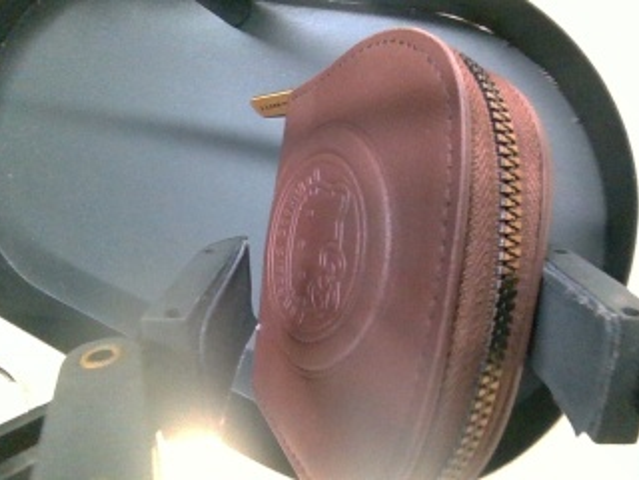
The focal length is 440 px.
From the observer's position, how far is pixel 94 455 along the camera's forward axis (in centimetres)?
5.0

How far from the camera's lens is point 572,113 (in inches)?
4.81

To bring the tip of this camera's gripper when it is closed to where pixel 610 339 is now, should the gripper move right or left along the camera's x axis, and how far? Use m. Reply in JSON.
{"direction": "right", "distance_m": 0.029}

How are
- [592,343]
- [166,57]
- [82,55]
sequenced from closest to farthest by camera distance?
[592,343] → [166,57] → [82,55]

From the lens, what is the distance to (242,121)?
0.169 metres

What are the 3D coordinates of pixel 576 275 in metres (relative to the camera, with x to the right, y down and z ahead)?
(0.046, 0.006, 0.075)

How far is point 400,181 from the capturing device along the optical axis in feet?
0.253

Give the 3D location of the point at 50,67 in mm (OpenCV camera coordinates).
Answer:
(-128, -83, 213)

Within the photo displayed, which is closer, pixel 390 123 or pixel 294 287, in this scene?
pixel 390 123

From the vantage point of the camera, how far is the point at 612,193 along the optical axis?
114mm

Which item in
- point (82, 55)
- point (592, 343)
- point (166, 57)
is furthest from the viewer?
point (82, 55)

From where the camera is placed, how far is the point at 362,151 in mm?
87

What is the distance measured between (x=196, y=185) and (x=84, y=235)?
6.7 centimetres

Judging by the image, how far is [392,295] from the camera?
0.248ft

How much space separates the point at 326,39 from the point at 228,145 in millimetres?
54

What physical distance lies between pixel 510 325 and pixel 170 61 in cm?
17.1

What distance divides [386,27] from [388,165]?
3.45 inches

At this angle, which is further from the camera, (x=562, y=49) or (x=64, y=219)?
(x=64, y=219)

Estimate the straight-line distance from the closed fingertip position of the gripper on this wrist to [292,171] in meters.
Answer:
0.033

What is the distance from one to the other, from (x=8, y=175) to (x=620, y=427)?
268 mm

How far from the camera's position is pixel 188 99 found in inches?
7.06

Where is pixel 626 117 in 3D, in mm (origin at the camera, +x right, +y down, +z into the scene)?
(88, -35, 120)

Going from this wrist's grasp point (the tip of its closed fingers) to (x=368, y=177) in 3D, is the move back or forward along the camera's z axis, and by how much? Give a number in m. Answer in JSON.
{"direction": "back", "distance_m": 0.027}

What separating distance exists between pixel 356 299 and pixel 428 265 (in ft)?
0.064

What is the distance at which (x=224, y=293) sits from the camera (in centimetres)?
8.5

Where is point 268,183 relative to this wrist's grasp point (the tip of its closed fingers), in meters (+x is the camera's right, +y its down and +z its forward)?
(-0.033, -0.028, 0.052)

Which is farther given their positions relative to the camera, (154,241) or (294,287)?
(154,241)
